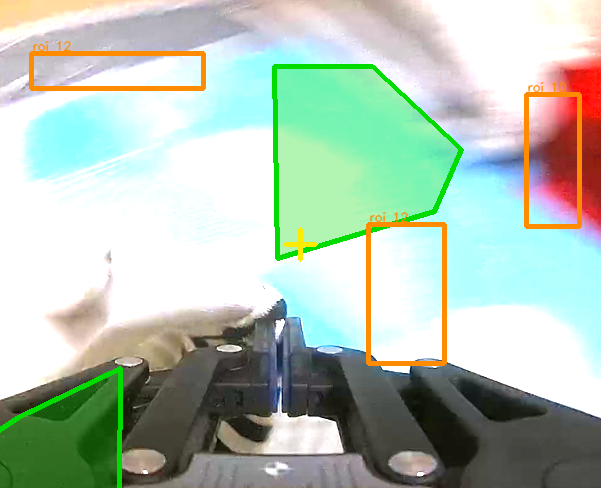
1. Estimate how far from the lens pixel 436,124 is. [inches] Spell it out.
Twenty-four inches.
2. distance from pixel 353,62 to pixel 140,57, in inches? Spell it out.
Thirteen inches.
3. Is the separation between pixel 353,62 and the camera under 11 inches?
No.
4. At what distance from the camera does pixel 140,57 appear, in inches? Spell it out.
Twenty-one inches.
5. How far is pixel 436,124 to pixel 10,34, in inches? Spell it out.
Twenty-four inches.
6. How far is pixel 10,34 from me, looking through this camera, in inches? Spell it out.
Nineteen inches.
